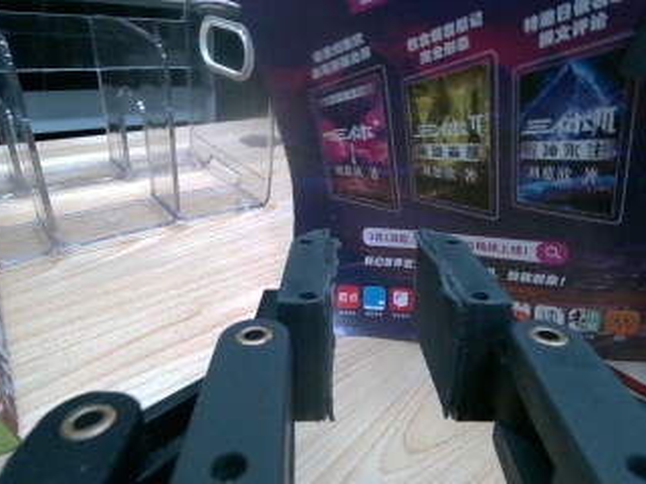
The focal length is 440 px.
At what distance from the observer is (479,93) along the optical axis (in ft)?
0.58

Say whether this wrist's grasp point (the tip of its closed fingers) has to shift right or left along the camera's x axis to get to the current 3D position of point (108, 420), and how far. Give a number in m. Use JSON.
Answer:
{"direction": "left", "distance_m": 0.039}

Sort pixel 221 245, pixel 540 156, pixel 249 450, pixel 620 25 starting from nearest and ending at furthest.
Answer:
1. pixel 249 450
2. pixel 620 25
3. pixel 540 156
4. pixel 221 245

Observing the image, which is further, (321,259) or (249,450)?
(321,259)

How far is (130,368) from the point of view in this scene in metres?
0.21

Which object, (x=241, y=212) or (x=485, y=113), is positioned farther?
(x=241, y=212)

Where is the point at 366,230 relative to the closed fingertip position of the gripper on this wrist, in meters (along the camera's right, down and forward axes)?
(0.010, -0.013, 0.113)

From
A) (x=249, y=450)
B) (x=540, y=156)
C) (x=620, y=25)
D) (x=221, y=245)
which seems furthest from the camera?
(x=221, y=245)

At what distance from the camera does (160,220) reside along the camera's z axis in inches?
12.85

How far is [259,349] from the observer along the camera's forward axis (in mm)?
64

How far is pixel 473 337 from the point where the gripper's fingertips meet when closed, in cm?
4.3

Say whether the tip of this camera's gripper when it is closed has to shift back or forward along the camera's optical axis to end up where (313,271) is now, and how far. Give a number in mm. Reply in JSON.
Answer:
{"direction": "back", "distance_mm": 28}

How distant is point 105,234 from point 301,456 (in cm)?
21.1

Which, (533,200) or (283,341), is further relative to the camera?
(533,200)

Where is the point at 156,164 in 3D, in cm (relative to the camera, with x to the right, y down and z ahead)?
(-12.1, -5.6, 32.1)

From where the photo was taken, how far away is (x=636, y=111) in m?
0.15

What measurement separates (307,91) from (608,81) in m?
0.12

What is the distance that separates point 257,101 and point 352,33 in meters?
0.17

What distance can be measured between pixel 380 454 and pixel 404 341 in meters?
0.07

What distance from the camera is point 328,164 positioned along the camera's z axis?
22.0 cm

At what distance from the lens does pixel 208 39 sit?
0.37m

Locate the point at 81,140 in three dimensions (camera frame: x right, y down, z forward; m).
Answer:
(-0.250, -0.106, 0.458)

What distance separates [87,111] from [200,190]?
1.62 meters

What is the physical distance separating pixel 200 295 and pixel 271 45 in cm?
14.4

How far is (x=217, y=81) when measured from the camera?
0.38 meters

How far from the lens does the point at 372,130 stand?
20.3 centimetres

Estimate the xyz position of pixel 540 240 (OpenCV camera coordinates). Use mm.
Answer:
(96, 0, 190)
